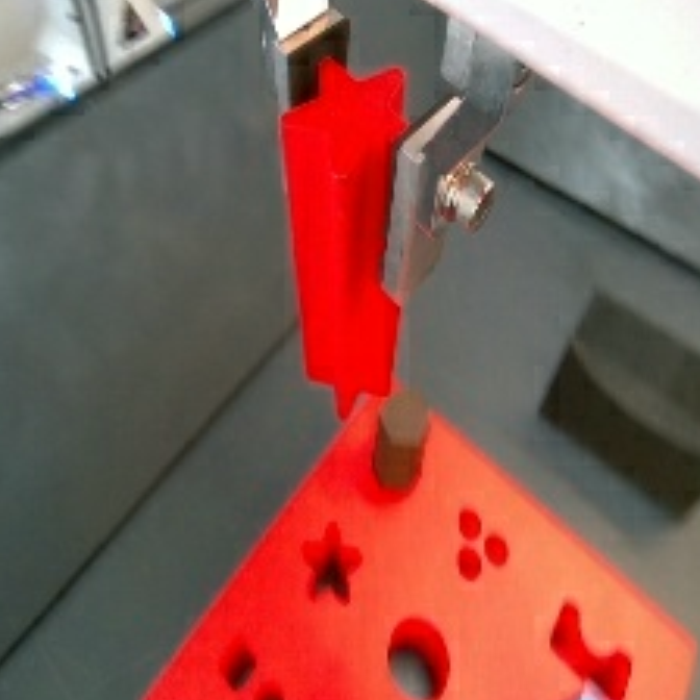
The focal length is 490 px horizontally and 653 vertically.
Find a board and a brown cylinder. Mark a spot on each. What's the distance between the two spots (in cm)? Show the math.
Board: pixel (248, 642), depth ≈ 28.9 cm
Brown cylinder: pixel (398, 448), depth ≈ 30.1 cm
Difference across the image ≈ 12.4 cm
Depth difference = 30.1 − 28.9 = 1.2 cm
Straight-line distance = √(difference across the image² + depth difference²) = √(12.4² + 1.2²) = 12.5 cm
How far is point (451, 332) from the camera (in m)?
0.470
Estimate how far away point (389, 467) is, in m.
0.319
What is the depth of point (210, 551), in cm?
36.6
